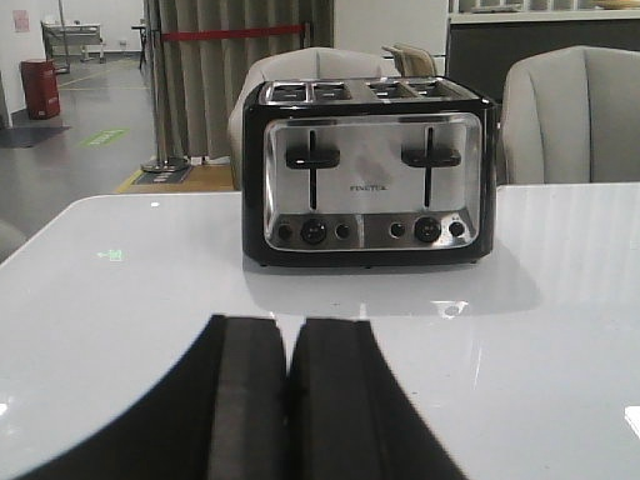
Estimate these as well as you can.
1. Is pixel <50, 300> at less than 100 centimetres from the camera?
Yes
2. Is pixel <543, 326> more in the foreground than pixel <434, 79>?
Yes
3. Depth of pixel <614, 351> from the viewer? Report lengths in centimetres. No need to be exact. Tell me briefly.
Somewhere near 50 centimetres.
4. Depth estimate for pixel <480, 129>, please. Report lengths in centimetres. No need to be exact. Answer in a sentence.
Its depth is about 60 centimetres.
